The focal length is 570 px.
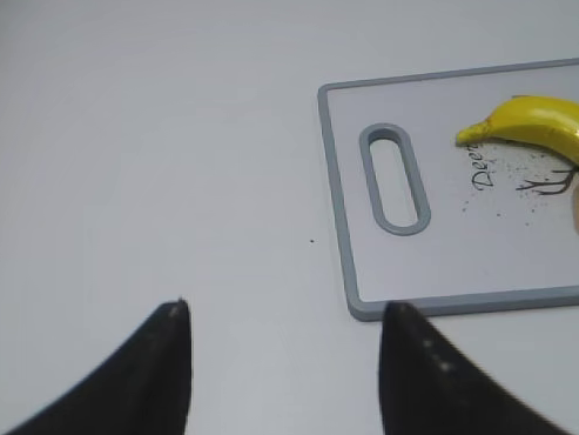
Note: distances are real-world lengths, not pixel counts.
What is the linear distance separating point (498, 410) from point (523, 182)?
37.4 centimetres

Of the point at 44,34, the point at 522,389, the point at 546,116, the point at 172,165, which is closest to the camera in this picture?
the point at 522,389

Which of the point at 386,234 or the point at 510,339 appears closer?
the point at 510,339

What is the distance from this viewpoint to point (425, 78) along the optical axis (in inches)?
19.79

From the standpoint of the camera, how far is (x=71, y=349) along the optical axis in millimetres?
380

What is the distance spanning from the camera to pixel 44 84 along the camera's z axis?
555mm

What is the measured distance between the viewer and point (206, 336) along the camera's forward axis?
37.7 cm

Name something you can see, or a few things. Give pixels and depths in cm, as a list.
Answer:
- board [365, 268]: 39.3 cm

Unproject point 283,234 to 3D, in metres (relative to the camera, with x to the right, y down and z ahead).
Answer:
(-0.004, 0.012, 0.420)

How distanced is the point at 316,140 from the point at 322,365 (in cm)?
19.3

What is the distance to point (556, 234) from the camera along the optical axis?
395mm

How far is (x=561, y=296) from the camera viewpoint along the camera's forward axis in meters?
0.37

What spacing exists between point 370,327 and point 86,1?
1.640 ft

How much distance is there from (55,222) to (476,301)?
1.026ft

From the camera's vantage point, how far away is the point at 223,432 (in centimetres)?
34.0

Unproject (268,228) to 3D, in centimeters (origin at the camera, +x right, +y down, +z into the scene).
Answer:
(-1.6, 0.8, 42.5)

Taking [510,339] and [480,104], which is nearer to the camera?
[510,339]

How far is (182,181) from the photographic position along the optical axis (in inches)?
18.14
